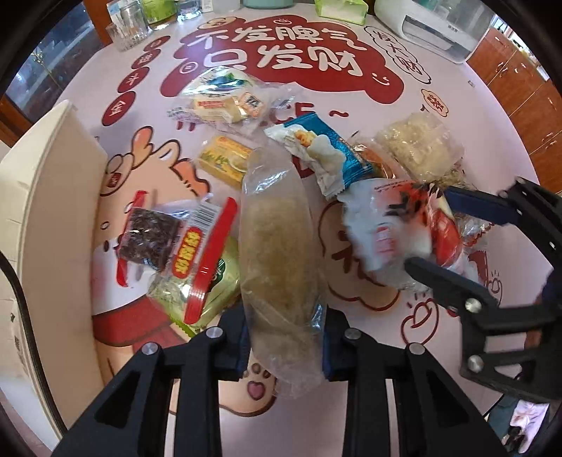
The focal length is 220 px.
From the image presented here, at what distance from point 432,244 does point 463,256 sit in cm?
2.3

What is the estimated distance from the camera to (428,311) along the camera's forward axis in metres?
0.141

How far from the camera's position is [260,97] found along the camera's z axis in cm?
13.8

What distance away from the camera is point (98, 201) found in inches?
5.83

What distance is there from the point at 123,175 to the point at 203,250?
12.6 cm

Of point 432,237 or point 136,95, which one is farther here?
point 136,95

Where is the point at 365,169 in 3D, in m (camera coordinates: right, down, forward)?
(0.064, -0.052, 0.147)

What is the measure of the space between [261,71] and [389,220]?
0.213 meters

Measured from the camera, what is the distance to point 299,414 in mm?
121

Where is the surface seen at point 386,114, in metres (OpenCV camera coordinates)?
(0.114, -0.132, 0.183)

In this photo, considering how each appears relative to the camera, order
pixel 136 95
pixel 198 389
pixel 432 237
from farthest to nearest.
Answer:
pixel 136 95
pixel 432 237
pixel 198 389

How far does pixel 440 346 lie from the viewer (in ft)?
0.439

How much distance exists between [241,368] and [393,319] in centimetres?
12.3

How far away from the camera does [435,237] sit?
0.348 ft

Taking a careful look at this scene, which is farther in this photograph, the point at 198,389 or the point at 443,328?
the point at 443,328

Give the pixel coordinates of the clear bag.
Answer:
(278,246)

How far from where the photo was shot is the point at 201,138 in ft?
0.545

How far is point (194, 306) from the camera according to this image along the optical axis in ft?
0.366
